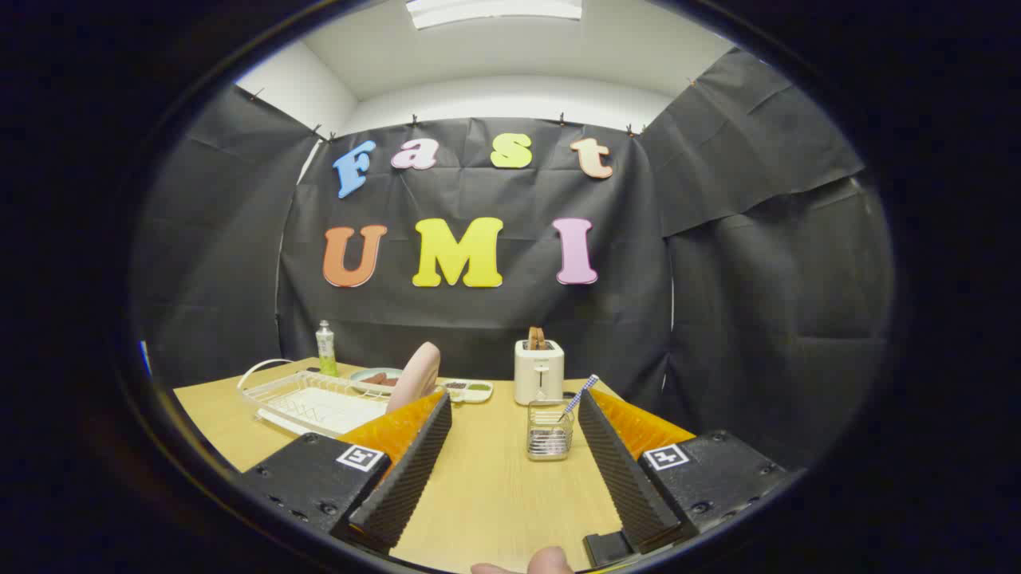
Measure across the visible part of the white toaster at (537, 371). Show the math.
Actual size ~ 12.0 cm
Edge pixels: (514, 371), (563, 371)
Size in pixels = 563 - 514 = 49 px
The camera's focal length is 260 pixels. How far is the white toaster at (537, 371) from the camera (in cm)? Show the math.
Depth = focal length * actual size / size in pixels = 260 * 12.0 / 49 = 63.7 cm
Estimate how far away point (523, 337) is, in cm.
94.3
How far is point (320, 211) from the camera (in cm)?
87.9
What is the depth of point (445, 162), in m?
0.996
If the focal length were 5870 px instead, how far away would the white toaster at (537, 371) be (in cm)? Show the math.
Depth = focal length * actual size / size in pixels = 5870 * 12.0 / 49 = 1437.6 cm
